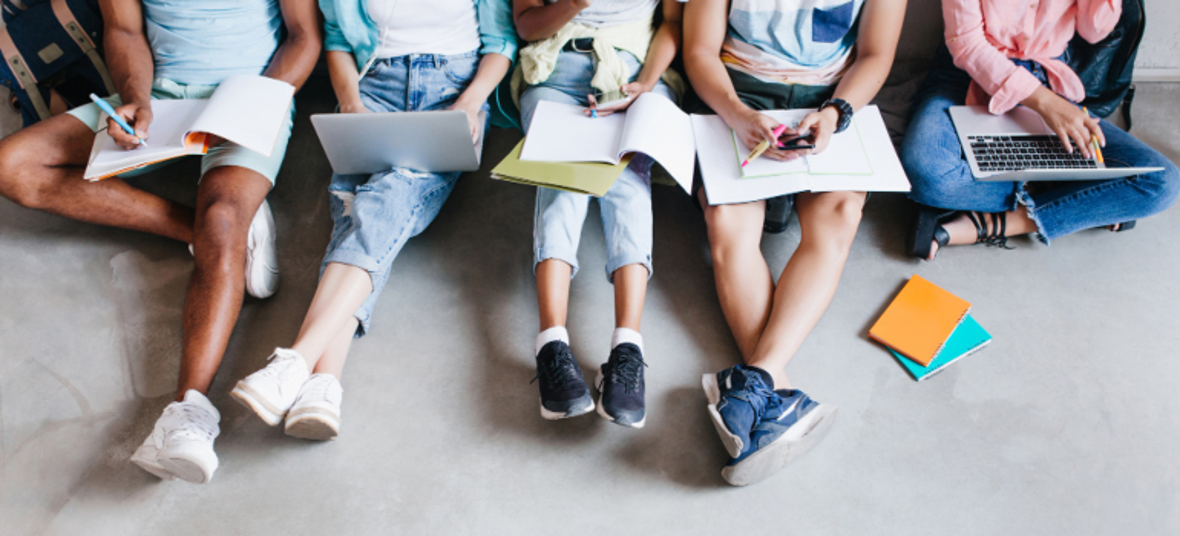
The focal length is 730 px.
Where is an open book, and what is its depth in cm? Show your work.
Position in the image: (199, 121)
Opposite edges: (86, 166), (293, 94)
Size in the image = √((293 − 86)² + (166 − 94)²) = 219 px
Real size ≈ 38.8 cm
Distance = focal length × real size / size in the image = 730 × 38.8 / 219 = 129.3 cm
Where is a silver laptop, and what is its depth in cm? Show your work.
Position in the image: (1024, 149)
Opposite edges: (955, 129), (1160, 170)
Size in the image = √((1160 − 955)² + (170 − 129)²) = 209 px
Real size ≈ 40.9 cm
Distance = focal length × real size / size in the image = 730 × 40.9 / 209 = 142.9 cm
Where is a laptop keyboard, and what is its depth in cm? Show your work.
Position in the image: (1025, 153)
Opposite edges: (972, 149), (1096, 163)
Size in the image = √((1096 − 972)² + (163 − 149)²) = 125 px
Real size ≈ 24.3 cm
Distance = focal length × real size / size in the image = 730 × 24.3 / 125 = 141.9 cm
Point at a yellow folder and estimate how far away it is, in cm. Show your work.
Position in the image: (560, 173)
Opposite edges: (494, 169), (616, 178)
Size in the image = √((616 − 494)² + (178 − 169)²) = 122 px
Real size ≈ 21.3 cm
Distance = focal length × real size / size in the image = 730 × 21.3 / 122 = 127.5 cm
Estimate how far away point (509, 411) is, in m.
1.28
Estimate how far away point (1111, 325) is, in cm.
140.1
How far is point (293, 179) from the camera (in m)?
1.68
